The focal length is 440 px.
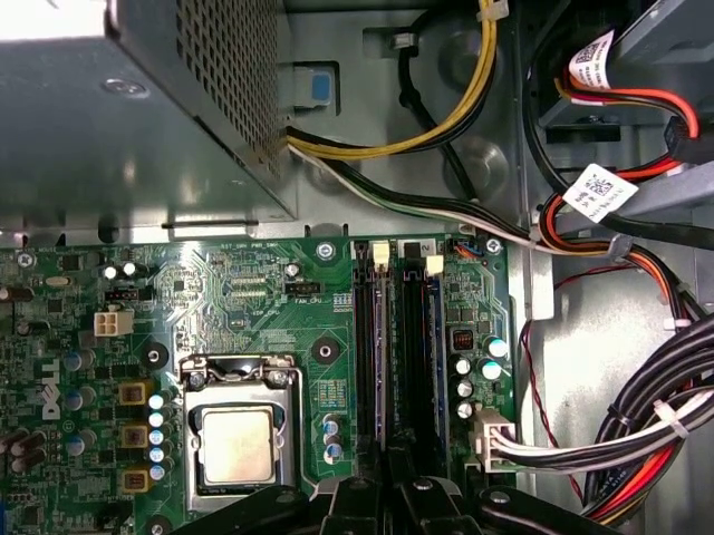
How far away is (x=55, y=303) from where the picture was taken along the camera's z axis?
0.194 meters

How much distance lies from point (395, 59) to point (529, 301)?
128mm

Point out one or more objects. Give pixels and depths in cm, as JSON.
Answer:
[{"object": "processor", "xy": [237, 445], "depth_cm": 18.6}, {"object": "power supply", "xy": [135, 100], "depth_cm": 7.0}]

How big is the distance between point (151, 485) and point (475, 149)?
0.680 ft

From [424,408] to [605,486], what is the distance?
0.217ft

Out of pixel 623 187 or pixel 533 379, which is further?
pixel 533 379

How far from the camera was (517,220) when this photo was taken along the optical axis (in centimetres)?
20.2

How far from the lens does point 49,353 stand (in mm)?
194

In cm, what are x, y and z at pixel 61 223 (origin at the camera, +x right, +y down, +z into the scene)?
(-12.5, -2.1, 18.7)

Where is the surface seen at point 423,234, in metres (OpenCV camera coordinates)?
(0.030, -0.017, 0.195)

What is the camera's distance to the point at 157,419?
185 mm

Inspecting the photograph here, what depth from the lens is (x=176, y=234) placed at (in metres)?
0.199

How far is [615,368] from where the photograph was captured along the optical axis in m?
0.205

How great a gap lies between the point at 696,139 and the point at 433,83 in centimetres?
11.9

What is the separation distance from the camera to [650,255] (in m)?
0.163

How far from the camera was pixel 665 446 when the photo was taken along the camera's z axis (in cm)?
13.7

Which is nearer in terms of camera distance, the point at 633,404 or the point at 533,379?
the point at 633,404
